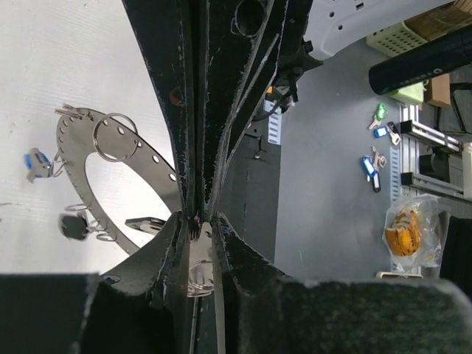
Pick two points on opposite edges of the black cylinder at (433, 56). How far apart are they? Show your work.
Physical span ≈ 6.4 cm
Edges: (429, 42), (440, 74)
Span in pixels = √((440 - 429)² + (74 - 42)²) = 34 px
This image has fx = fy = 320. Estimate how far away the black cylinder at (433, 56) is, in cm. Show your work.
Depth = focal length · physical span / span in pixels = 320 · 6.4 / 34 = 60.2 cm
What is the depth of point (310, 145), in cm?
59.7
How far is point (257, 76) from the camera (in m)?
0.139
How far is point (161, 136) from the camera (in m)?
0.444
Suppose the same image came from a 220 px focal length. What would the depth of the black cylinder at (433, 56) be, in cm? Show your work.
Depth = focal length · physical span / span in pixels = 220 · 6.4 / 34 = 41.4 cm
